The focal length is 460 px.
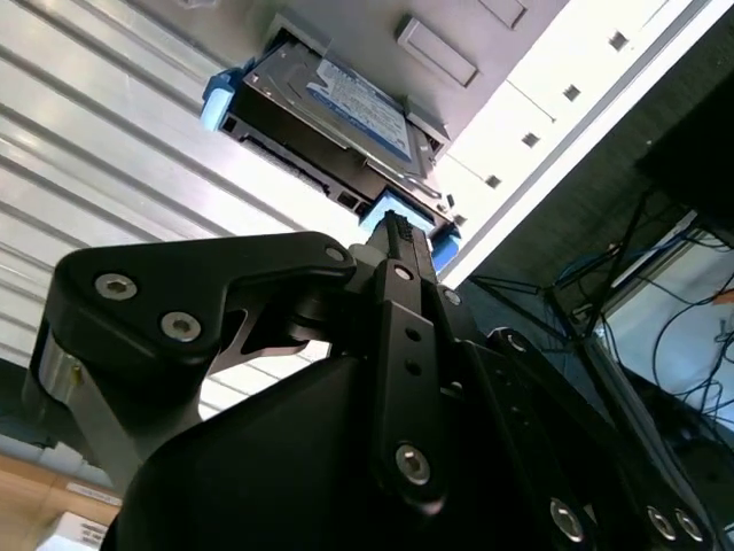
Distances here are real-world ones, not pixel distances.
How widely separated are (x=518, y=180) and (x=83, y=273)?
325 mm

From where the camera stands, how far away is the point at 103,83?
1.014 feet

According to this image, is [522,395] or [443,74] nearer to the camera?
[522,395]

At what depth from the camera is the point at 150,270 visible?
0.274 feet

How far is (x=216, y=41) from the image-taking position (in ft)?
0.960

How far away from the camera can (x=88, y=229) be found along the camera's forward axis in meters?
0.370

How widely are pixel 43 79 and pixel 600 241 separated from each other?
1.323 m

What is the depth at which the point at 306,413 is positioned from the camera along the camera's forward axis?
0.075 meters

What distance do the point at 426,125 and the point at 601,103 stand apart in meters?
0.136

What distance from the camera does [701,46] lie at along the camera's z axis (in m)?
1.014

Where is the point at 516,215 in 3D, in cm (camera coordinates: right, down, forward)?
(12.0, -4.5, 36.1)

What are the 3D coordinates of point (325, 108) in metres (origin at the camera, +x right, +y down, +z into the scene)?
(-0.017, -0.069, 0.192)

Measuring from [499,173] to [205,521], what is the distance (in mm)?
331

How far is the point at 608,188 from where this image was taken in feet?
3.942

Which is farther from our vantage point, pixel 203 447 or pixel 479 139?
pixel 479 139

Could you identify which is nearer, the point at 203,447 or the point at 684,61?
the point at 203,447

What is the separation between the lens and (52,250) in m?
0.381

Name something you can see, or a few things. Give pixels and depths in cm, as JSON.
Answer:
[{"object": "disk", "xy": [345, 103], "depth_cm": 21.9}]
